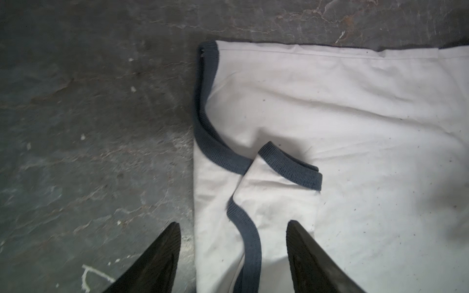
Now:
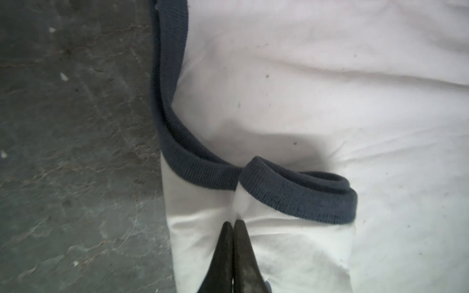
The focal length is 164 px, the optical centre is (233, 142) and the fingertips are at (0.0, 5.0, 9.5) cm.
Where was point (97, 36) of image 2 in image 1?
[158, 66]
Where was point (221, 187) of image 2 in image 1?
[233, 168]
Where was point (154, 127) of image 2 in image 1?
[189, 125]
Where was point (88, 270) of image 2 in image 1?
[127, 229]
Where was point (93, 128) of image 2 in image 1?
[147, 124]
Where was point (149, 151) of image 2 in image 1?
[183, 143]
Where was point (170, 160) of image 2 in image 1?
[201, 145]
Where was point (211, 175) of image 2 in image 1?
[229, 158]
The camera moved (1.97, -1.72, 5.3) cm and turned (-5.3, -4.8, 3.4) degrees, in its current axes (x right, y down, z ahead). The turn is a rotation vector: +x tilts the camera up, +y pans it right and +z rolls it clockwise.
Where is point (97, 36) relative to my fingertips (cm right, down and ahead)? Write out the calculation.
Same point in image 1: (158, 66)
Lens distortion: small
Corrected for the turn = (158, 66) rotated by (5.3, 4.8, -3.4) degrees = (166, 54)
Shift in x = 166 - 97 = 69 px
Pixels from centre = 166 - 233 = -67 px
Depth = (focal length × move right - pixels from centre × move ahead) / shift = (164 × 1.97 - (-67) × 5.3) / 69 = (323.08 - (-355.1)) / 69 = 678.18 / 69 = 9.8 cm
Right of the camera ≈ -8.2 cm
Down from the camera ≈ -6.0 cm
From the fingertips = (right, down, depth) - fingertips = (-8.2, -6.0, 9.8) - (0.0, 5.0, 9.5) = (-8.2, -11.0, 0.3) cm
Between the fingers? no
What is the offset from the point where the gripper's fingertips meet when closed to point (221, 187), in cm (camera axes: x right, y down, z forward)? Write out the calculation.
Same point in image 1: (233, 168)
Lens distortion: small
Corrected for the turn = (233, 168) rotated by (5.3, 4.8, -3.4) degrees = (248, 152)
Shift in y = 152 - 187 = -35 px
Pixels from centre = 152 - 142 = 10 px
Depth = (focal length × move down - pixels from centre × move ahead) / shift = (164 × (-1.72) - 10 × 5.3) / (-35) = (-282.08 - 53) / (-35) = -335.08 / (-35) = 9.6 cm
Right of the camera ≈ -0.7 cm
Down from the camera ≈ 2.4 cm
From the fingertips = (right, down, depth) - fingertips = (-0.7, 2.4, 9.6) - (0.0, 5.0, 9.5) = (-0.7, -2.6, 0.1) cm
Between the fingers? no
